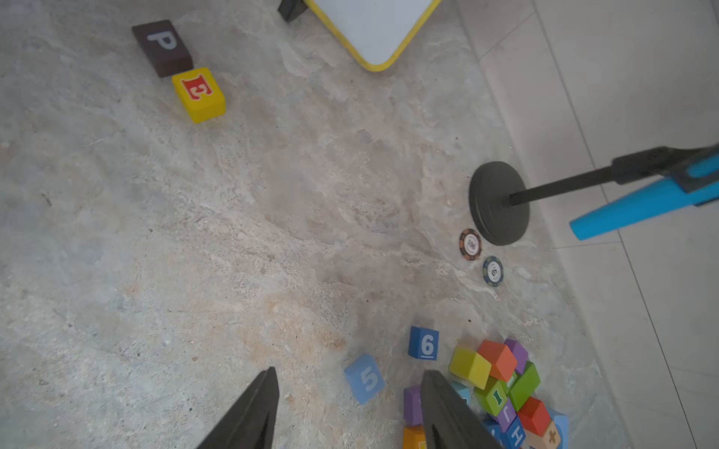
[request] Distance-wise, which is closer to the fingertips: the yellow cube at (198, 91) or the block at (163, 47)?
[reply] the yellow cube
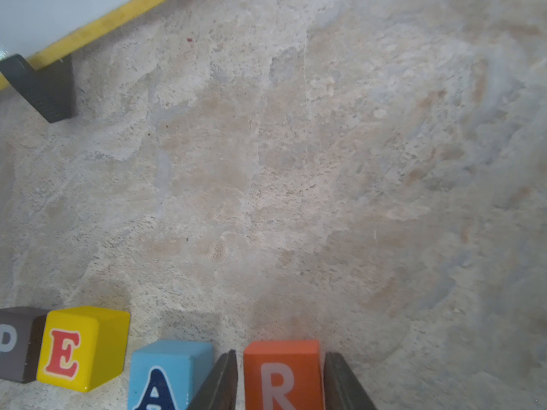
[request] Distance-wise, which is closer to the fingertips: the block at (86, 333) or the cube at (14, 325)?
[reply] the block
